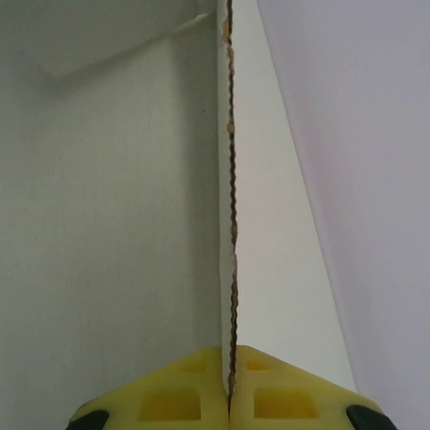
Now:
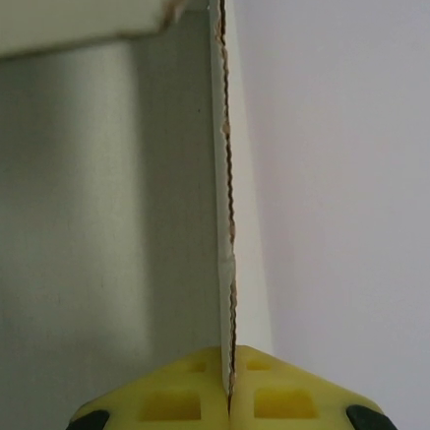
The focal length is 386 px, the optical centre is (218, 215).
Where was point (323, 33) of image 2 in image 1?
[361, 87]
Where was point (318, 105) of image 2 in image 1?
[367, 152]
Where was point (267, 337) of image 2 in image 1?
[349, 383]
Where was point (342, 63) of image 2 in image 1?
[384, 110]
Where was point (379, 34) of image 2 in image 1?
[414, 79]
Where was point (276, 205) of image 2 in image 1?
[341, 249]
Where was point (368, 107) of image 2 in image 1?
[416, 146]
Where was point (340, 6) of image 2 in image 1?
[373, 61]
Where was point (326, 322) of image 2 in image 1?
[411, 367]
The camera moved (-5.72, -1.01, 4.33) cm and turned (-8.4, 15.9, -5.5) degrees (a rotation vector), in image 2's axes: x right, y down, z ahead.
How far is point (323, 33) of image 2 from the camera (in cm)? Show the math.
Same point in image 1: (361, 87)
Lens distortion: small
Corrected for the turn = (361, 87) rotated by (8.4, -15.9, 5.5) degrees = (266, 41)
Shift in x = 266 - 323 = -57 px
Pixels from centre = 266 - 218 = 48 px
Depth = (focal length × move right - pixels from centre × move ahead) / shift = (386 × (-5.72) - 48 × 4.33) / (-57) = (-2207.92 - 207.84) / (-57) = -2415.76 / (-57) = 42.4 cm
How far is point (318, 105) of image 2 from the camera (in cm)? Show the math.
Same point in image 1: (367, 152)
Lens distortion: small
Corrected for the turn = (367, 152) rotated by (8.4, -15.9, 5.5) degrees = (264, 107)
Shift in x = 264 - 318 = -54 px
Pixels from centre = 264 - 218 = 46 px
Depth = (focal length × move right - pixels from centre × move ahead) / shift = (386 × (-5.72) - 46 × 4.33) / (-54) = (-2207.92 - 199.18) / (-54) = -2407.1 / (-54) = 44.6 cm
